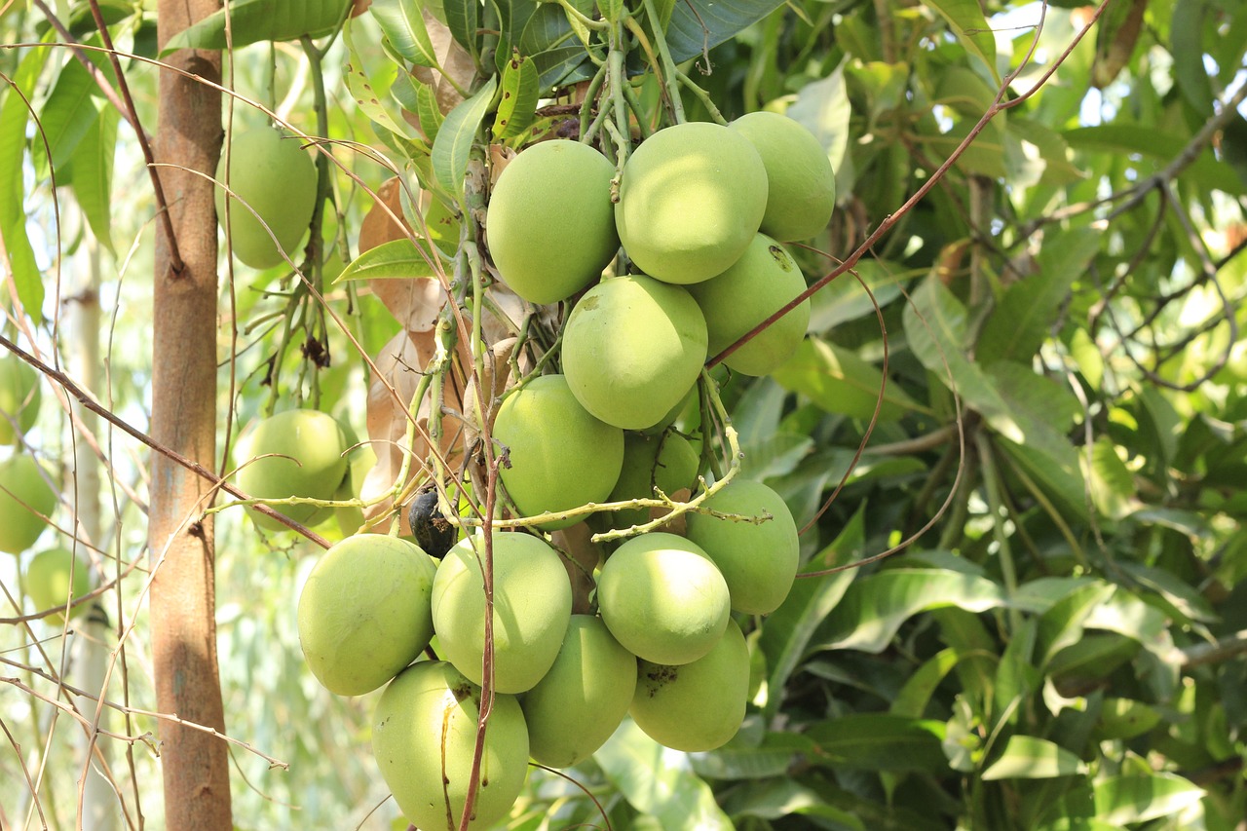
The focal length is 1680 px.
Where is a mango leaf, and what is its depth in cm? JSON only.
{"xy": [900, 604], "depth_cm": 130.0}
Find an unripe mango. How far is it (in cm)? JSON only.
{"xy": [552, 220], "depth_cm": 85.4}
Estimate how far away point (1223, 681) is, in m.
1.515
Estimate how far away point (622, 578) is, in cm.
84.4
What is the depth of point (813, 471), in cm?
143.8
